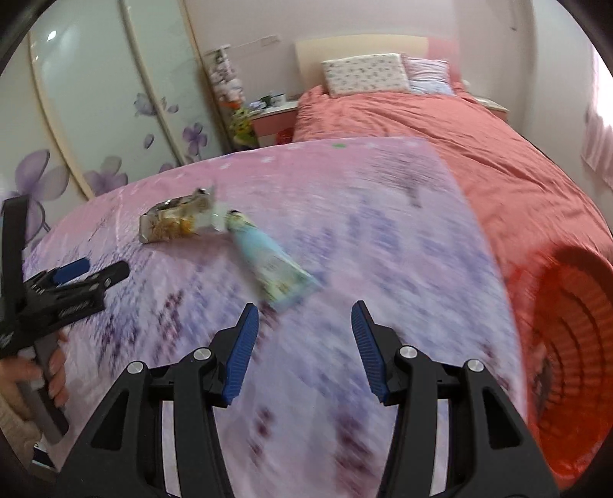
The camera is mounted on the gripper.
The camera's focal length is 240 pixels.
Where in the image can you see the bed? (479,126)
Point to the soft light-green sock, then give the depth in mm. no soft light-green sock in view
Q: distance between point (385,231) and point (242,439)? In mm, please. about 192 mm
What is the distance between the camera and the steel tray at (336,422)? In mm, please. steel tray not found
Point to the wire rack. not in this picture
What's the camera's distance to the pale blue tube? In mm, please. about 181 mm
Let me know the depth of point (281,194). In mm, please. about 266 mm
